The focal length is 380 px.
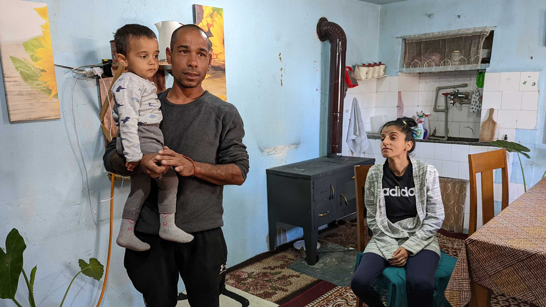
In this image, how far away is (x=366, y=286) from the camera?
190cm

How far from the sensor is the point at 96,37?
2.08 m

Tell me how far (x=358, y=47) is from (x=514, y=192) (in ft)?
6.81

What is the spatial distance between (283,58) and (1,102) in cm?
210

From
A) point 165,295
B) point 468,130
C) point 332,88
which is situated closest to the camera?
point 165,295

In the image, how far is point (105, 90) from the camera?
2104 millimetres

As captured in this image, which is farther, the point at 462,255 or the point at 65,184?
the point at 65,184

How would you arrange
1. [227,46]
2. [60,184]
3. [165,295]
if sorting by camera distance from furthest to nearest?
[227,46] > [60,184] > [165,295]

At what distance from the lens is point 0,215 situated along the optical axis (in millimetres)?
1828

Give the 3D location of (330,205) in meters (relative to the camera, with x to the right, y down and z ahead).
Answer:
(0.48, 0.43, 3.21)

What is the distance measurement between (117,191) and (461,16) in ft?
11.6

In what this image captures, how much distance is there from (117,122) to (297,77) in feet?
7.53

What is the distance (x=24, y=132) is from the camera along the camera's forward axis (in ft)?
6.16

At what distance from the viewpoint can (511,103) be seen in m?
3.56

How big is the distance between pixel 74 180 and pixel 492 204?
2.37 meters

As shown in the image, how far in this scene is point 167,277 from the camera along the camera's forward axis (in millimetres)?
1377

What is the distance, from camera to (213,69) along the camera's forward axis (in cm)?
267

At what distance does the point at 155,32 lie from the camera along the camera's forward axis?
234 centimetres

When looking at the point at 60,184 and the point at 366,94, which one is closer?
the point at 60,184

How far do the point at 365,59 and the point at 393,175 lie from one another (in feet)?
7.81

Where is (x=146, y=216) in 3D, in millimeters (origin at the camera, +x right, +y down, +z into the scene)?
(-458, 226, 1387)

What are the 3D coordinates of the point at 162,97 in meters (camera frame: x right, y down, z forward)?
(-0.41, -0.21, 1.43)

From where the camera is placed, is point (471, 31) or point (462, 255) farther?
point (471, 31)
